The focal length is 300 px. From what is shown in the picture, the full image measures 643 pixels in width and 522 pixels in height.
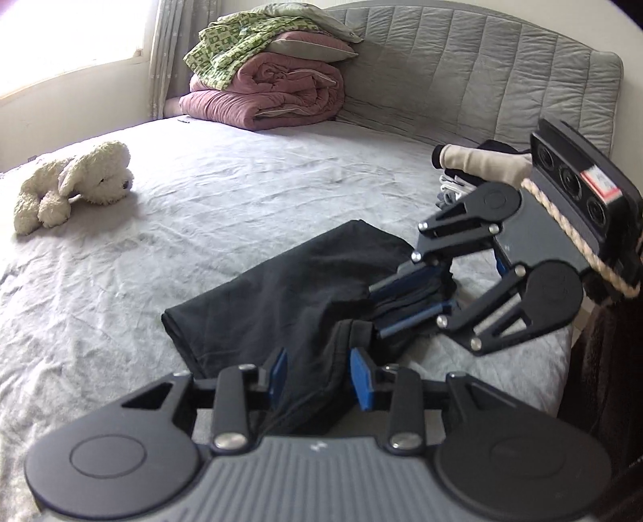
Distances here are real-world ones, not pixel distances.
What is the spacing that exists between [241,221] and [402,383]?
365 millimetres

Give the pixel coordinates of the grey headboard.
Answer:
(482, 80)

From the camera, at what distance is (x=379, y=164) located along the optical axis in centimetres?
70.7

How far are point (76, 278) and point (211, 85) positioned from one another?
0.997 m

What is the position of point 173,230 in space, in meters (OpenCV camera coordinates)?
(-0.197, -0.071, 0.374)

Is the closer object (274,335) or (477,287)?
(274,335)

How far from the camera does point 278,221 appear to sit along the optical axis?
0.417m

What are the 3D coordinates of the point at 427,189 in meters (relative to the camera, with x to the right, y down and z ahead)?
(0.239, -0.202, 0.603)

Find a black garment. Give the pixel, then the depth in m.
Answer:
(281, 293), 0.258 m

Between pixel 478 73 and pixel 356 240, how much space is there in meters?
0.951

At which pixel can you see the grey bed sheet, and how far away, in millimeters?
(201, 225), 391 millimeters

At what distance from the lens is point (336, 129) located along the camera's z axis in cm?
100.5

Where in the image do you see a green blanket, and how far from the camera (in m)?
(231, 48), 0.891 m

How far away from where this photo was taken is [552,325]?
0.135 meters

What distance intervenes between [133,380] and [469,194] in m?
0.301

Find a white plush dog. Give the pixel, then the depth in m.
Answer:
[76, 185], 0.378 m

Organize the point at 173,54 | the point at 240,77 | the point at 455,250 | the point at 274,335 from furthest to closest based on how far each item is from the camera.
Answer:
the point at 173,54
the point at 240,77
the point at 274,335
the point at 455,250

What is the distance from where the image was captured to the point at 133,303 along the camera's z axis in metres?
0.257

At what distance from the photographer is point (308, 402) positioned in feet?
0.578

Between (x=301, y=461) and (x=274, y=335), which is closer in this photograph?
(x=301, y=461)

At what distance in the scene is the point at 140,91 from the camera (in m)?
1.696

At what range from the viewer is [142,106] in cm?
177.0
